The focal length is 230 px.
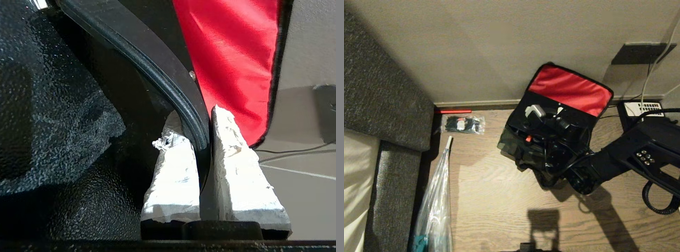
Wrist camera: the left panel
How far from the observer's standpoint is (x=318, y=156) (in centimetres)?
48.9

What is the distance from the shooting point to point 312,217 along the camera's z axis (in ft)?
1.869

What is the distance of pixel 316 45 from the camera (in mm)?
254

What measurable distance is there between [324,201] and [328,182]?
0.174 ft

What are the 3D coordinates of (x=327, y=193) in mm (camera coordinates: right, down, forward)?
(430, 183, 575)

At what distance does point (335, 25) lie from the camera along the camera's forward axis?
226mm

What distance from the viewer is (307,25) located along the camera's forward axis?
9.36 inches

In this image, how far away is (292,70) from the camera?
11.79 inches

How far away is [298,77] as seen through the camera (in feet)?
1.004

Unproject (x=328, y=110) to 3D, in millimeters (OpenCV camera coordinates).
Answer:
(249, -24, 332)

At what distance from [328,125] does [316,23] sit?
0.202 m

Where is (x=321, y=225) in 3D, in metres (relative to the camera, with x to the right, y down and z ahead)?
(0.395, 0.256, 0.551)

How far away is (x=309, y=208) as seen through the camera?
0.575 metres

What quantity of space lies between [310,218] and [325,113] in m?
0.372

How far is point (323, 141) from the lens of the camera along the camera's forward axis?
0.407 meters

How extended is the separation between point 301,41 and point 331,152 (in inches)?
12.23

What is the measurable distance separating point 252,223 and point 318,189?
2.213ft

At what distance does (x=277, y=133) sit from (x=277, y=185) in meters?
0.259

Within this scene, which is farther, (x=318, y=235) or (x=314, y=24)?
(x=318, y=235)
